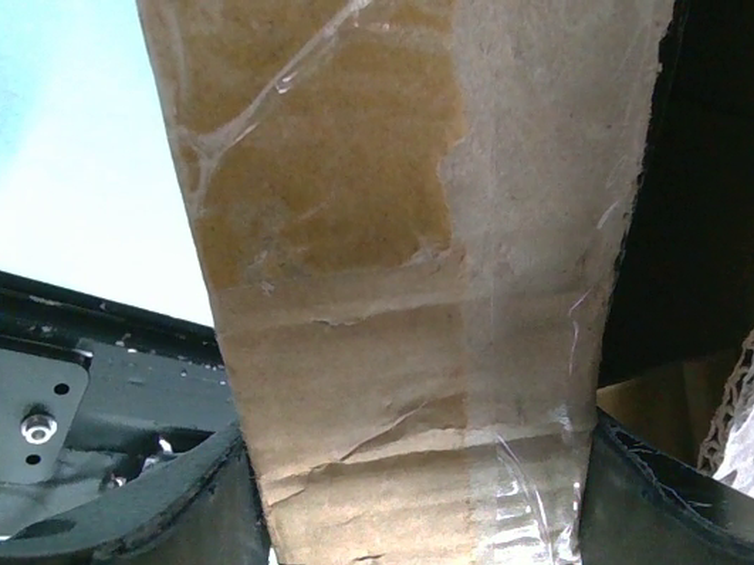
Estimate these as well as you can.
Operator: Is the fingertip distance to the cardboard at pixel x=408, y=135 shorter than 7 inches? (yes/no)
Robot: yes
